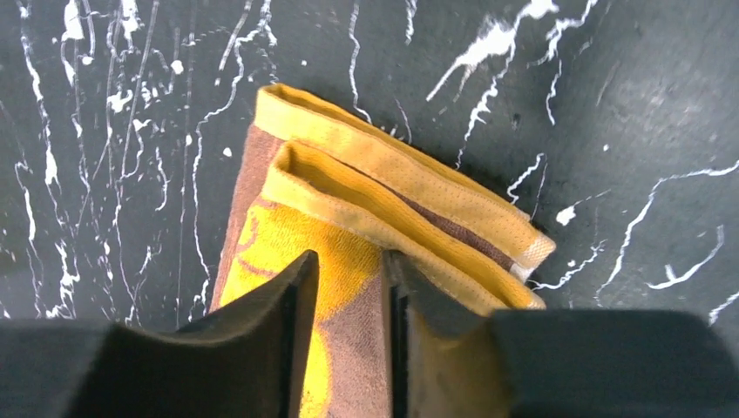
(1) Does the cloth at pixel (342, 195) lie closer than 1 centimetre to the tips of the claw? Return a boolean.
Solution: False
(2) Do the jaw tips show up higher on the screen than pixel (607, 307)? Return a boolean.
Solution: True
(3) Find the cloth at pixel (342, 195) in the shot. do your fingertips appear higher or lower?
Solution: Lower
